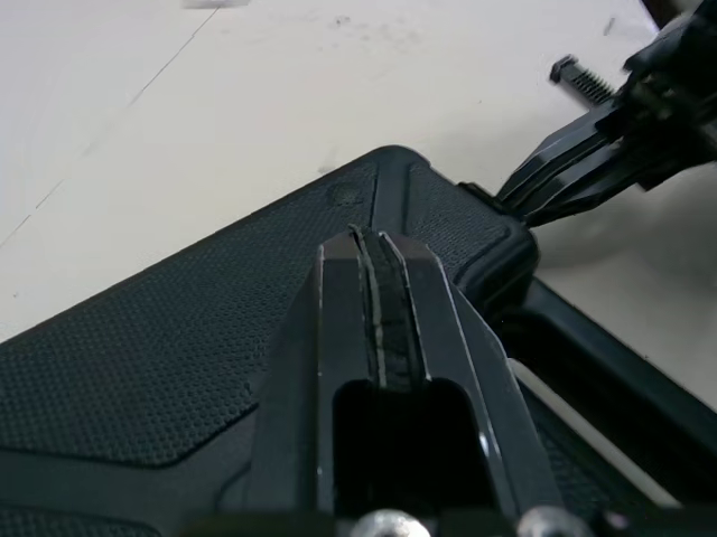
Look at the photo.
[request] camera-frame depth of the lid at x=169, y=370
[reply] 9 centimetres
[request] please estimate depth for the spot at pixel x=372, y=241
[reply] 9 centimetres
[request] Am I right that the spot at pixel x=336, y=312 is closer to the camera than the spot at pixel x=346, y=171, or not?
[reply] Yes
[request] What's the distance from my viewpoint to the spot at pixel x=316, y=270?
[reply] 8 centimetres
